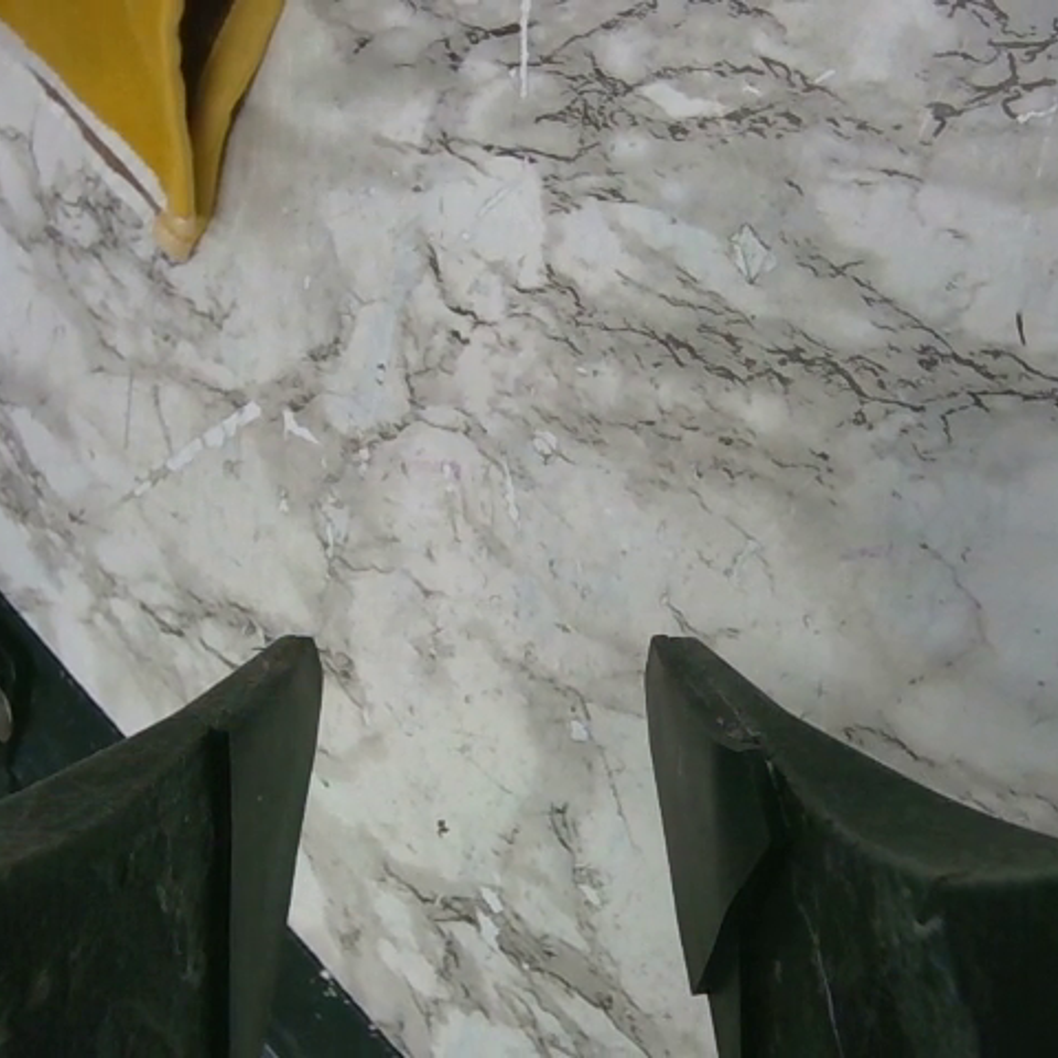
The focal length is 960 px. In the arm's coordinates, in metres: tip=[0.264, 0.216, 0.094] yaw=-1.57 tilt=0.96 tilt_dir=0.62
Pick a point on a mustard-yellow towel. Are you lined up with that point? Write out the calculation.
Mustard-yellow towel: at (155, 60)
Going straight down, the gripper lands at: (730, 574)
Error right in the image ≈ -0.179 m
Error up in the image ≈ 0.139 m
Image right, in the arm's axes = (cos(yaw), sin(yaw)) = (cos(-1.57), sin(-1.57)) = (0.001, -1.000)
Image up, in the arm's axes = (-sin(yaw), cos(yaw)) = (1.000, 0.001)
Move = error right × image right + error up × image up = -0.179 × (0.001, -1.000) + 0.139 × (1.000, 0.001) = (0.139, 0.179) m
New position = tip + move = (0.264, 0.216) + (0.139, 0.179) = (0.403, 0.395) m
Length of the move = √(0.139² + 0.179²) = 0.227 m
Lined up (within 0.02 m)? 0.227 ≥ 0.02, so no
